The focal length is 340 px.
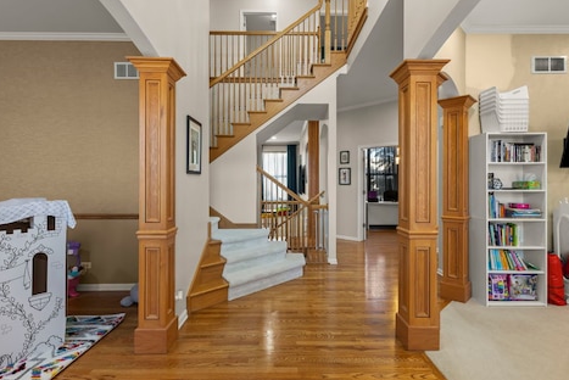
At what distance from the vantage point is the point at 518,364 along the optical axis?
2.44 m

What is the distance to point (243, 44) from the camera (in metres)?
6.65

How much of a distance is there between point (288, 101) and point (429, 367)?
165 inches

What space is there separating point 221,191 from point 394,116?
14.0ft

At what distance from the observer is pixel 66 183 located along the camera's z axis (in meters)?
4.16

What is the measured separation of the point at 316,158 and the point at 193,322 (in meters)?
4.49

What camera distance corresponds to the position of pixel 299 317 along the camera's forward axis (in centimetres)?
331

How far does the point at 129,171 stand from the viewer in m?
4.21

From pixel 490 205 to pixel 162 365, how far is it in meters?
3.57

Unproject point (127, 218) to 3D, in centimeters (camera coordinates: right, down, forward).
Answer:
(-193, 35, 420)

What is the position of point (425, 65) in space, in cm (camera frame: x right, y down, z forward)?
(109, -97, 263)

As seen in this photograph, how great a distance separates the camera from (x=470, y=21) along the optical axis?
3.95 metres

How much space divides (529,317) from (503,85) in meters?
2.65

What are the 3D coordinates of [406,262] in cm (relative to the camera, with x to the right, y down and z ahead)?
(100, 59, 278)

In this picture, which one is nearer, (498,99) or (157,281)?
(157,281)

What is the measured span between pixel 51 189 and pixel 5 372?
240 cm

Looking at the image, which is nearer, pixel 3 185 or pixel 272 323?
pixel 272 323

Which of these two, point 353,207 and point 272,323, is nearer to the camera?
point 272,323

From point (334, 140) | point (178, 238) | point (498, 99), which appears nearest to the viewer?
point (178, 238)

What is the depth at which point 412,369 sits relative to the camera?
7.77 ft

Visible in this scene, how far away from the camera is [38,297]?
2555mm

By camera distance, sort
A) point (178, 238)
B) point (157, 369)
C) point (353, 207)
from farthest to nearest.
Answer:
point (353, 207)
point (178, 238)
point (157, 369)

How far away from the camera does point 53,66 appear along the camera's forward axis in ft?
13.6
